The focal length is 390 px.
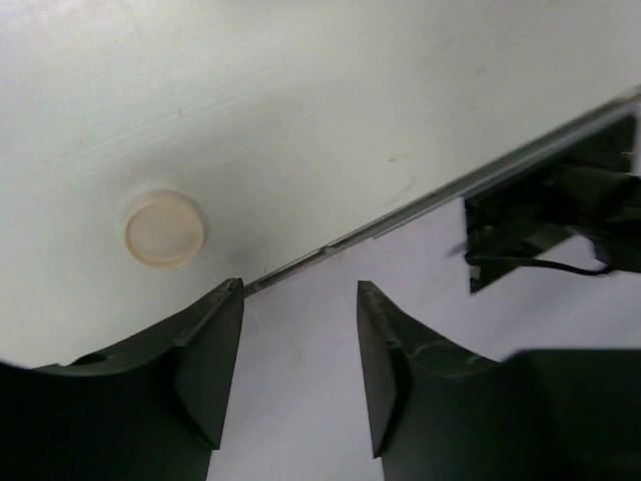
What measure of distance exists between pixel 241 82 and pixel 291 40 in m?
0.040

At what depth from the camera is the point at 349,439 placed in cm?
43.5

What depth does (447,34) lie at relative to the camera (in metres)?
0.275

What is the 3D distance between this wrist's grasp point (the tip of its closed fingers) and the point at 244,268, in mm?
155

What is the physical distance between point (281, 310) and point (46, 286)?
0.165 m

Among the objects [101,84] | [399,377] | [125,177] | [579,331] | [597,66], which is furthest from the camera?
[579,331]

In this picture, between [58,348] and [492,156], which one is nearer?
[58,348]

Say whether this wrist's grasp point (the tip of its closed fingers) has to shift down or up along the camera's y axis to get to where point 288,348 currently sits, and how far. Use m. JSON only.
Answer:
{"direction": "down", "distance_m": 0.073}

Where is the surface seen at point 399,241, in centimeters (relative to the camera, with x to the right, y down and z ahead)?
(7.3, -0.3, 33.5)

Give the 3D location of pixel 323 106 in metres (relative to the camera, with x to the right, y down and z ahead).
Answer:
(0.007, -0.093, 0.265)

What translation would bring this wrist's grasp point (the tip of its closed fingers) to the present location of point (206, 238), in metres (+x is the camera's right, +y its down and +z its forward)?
(-0.069, -0.021, 0.127)

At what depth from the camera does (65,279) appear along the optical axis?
0.830ft

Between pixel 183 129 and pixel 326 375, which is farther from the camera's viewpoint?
pixel 326 375

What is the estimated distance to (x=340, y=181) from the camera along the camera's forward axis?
0.295 m

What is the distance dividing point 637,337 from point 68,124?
76.1cm

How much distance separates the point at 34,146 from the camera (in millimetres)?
216

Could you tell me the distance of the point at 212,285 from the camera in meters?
0.294

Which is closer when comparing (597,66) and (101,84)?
(101,84)

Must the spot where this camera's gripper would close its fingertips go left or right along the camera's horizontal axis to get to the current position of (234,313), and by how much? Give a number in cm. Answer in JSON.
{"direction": "left", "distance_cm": 2.2}

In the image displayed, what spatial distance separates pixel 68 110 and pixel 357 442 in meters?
0.419

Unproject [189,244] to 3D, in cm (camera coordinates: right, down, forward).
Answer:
(-8.5, 0.0, 27.2)

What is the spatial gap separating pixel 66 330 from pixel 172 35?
0.670ft

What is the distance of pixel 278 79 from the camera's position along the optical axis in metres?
0.248

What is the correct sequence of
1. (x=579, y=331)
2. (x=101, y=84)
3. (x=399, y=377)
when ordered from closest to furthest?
(x=399, y=377) < (x=101, y=84) < (x=579, y=331)

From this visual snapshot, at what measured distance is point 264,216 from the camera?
0.935 ft

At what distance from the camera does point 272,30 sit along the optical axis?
0.769 ft
